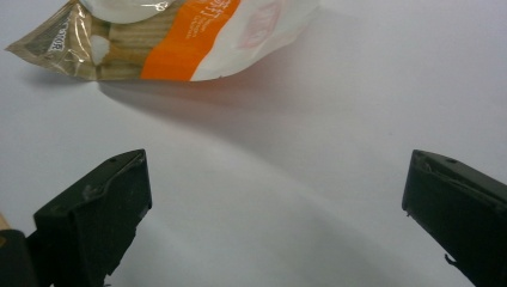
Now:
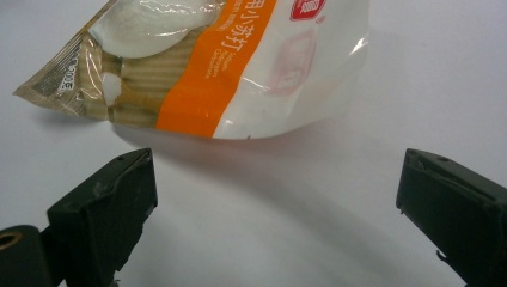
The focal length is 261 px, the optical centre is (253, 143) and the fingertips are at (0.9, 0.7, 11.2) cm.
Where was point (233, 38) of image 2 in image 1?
[212, 8]
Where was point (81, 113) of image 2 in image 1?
[70, 72]
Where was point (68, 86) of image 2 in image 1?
[58, 48]
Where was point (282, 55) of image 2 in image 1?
[253, 20]
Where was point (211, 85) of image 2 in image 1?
[190, 43]
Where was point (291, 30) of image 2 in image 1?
[261, 2]
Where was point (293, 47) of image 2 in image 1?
[262, 13]
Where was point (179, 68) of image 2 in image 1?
[163, 31]
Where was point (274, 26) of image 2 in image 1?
[248, 1]
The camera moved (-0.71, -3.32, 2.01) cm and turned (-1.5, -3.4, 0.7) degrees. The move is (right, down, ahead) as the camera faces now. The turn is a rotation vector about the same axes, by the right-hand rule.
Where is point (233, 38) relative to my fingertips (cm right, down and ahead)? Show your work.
In image 1: (212, 8)
Lens distortion: small
Corrected for the turn = (212, 8) rotated by (1.5, 3.4, -0.7) degrees = (226, 1)
Disparity in y = 1 - 38 = -37 px
Pixels from centre = 1 - 143 = -142 px
Depth = (focal length × move down - pixels from centre × move ahead) / disparity = (261 × (-3.32) - (-142) × 2.01) / (-37) = (-866.52 - (-285.42)) / (-37) = -581.1 / (-37) = 15.7 cm
Right of the camera = (x - centre x) × depth / focal length = (233 - 253) × 15.7 / 261 = -1.2 cm
Down from the camera = (y - centre y) × depth / focal length = (38 - 143) × 15.7 / 261 = -6.3 cm
From the fingertips = (right, down, depth) - fingertips = (-1.2, -6.3, 15.7) - (0.9, 0.7, 11.2) = (-2.1, -7.0, 4.5) cm
Would the fingertips close on that exact spot? no
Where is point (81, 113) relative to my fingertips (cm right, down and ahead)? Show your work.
In image 1: (70, 72)
Lens distortion: small
Corrected for the turn = (70, 72) rotated by (1.5, 3.4, -0.7) degrees = (90, 70)
Disparity in y = 70 - 113 = -43 px
Pixels from centre = 70 - 143 = -73 px
Depth = (focal length × move down - pixels from centre × move ahead) / disparity = (261 × (-3.32) - (-73) × 2.01) / (-43) = (-866.52 - (-146.73)) / (-43) = -719.79 / (-43) = 16.7 cm
Right of the camera = (x - centre x) × depth / focal length = (81 - 253) × 16.7 / 261 = -11.0 cm
Down from the camera = (y - centre y) × depth / focal length = (113 - 143) × 16.7 / 261 = -1.9 cm
From the fingertips = (right, down, depth) - fingertips = (-11.0, -1.9, 16.7) - (0.9, 0.7, 11.2) = (-11.9, -2.6, 5.5) cm
Would the fingertips close on that exact spot? no
